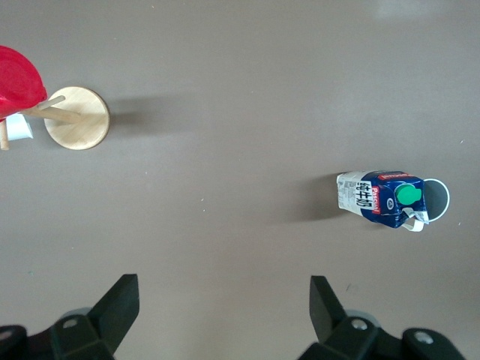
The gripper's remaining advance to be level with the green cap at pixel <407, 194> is 0.279 m.
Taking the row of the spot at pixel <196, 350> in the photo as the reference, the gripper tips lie above it.
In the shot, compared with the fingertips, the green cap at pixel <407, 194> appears higher.
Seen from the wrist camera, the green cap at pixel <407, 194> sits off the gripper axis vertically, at 0.021 m up.
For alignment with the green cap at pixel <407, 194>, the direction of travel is right.
